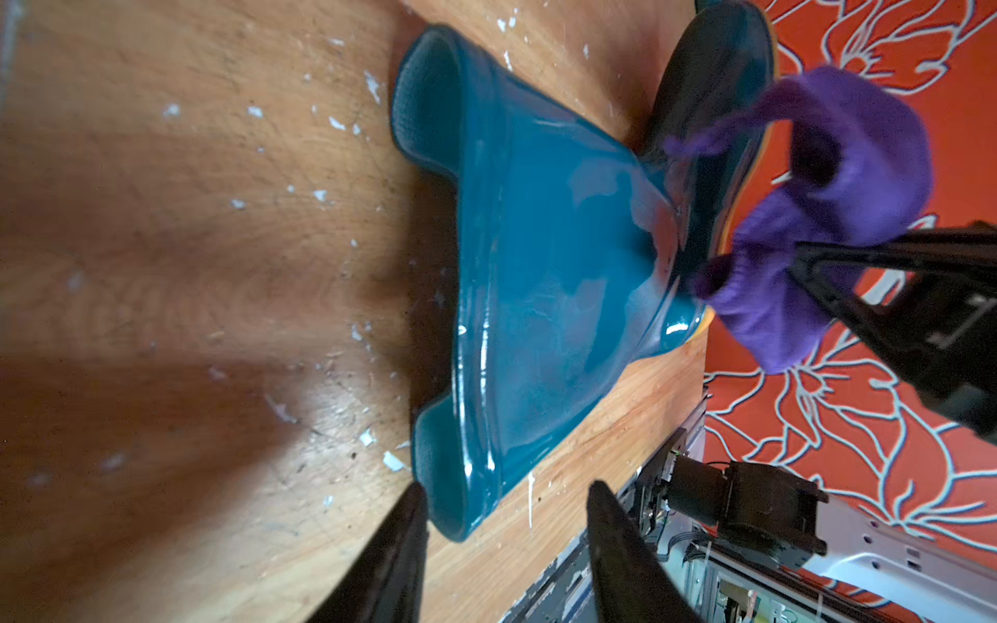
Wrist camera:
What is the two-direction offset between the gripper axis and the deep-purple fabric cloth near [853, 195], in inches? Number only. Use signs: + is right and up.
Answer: 6.1, 2.3
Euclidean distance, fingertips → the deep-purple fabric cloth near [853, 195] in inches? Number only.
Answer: 7.5
